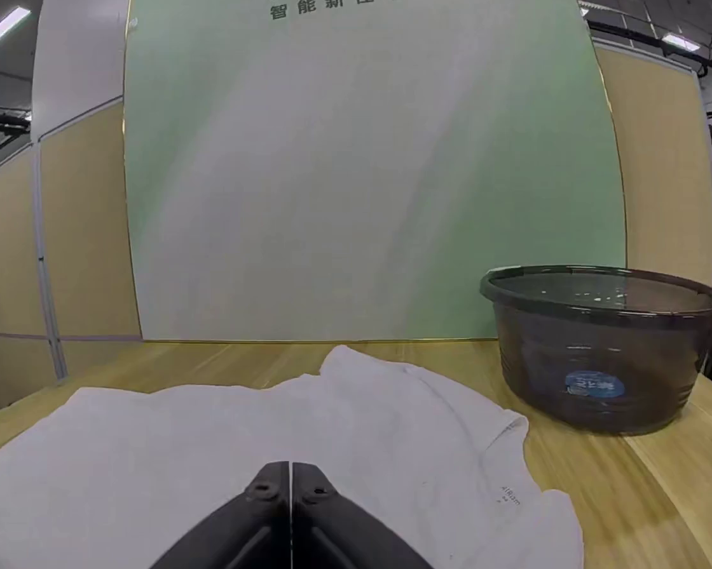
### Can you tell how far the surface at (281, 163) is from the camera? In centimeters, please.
70.8

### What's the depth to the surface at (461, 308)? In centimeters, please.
70.0

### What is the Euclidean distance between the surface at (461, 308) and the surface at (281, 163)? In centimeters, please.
46.2

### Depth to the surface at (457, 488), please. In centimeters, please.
27.5

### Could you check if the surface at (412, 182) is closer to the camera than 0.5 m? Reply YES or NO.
NO

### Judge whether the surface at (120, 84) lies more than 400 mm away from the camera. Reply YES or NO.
YES

